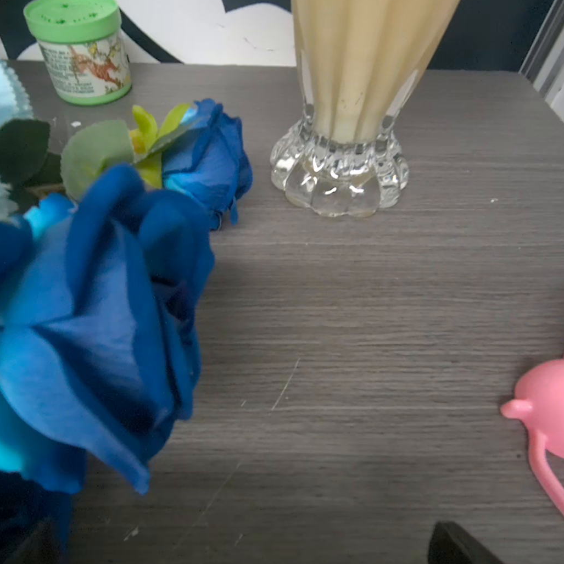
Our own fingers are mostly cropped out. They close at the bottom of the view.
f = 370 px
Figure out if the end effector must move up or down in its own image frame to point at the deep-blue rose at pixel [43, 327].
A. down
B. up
B
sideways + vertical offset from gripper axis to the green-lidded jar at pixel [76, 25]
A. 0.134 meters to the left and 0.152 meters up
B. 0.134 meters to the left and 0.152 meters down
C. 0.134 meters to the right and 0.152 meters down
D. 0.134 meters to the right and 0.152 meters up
A
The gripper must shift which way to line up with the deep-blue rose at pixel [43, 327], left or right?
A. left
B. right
A
